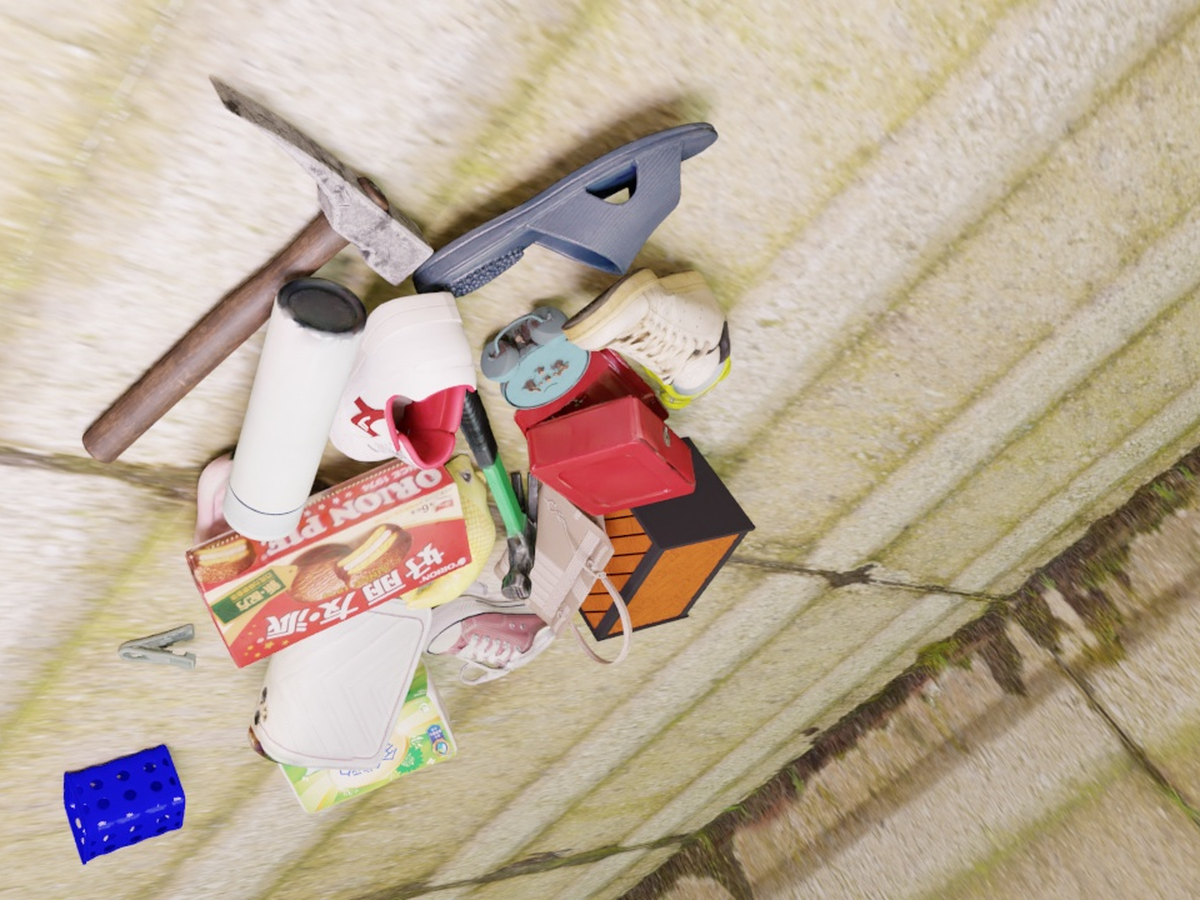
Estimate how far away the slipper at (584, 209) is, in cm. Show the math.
Edges: (416, 292), (711, 125)
Physical size across the line of sight ≈ 26.2 cm
Apparent size = √((711 - 416)² + (292 - 125)²) = 339 px
Focal length ≈ 1150 px
Depth = focal length · physical size / apparent size = 1150 · 26.2 / 339 = 88.9 cm
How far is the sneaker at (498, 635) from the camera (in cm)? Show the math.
Edges: (428, 637), (555, 637)
Physical size across the line of sight ≈ 15.7 cm
Apparent size = 555 - 428 = 127 px
Depth = focal length · physical size / apparent size = 1150 · 15.7 / 127 = 142.2 cm
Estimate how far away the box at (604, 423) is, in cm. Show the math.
Edges: (588, 353), (694, 486)
Physical size across the line of sight ≈ 17.1 cm
Apparent size = √((694 - 588)² + (486 - 353)²) = 170 px
Depth = focal length · physical size / apparent size = 1150 · 17.1 / 170 = 115.7 cm
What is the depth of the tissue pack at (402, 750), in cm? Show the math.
Edges: (302, 806), (442, 706)
Physical size across the line of sight ≈ 20.3 cm
Apparent size = √((442 - 302)² + (806 - 706)²) = 172 px
Depth = focal length · physical size / apparent size = 1150 · 20.3 / 172 = 135.7 cm
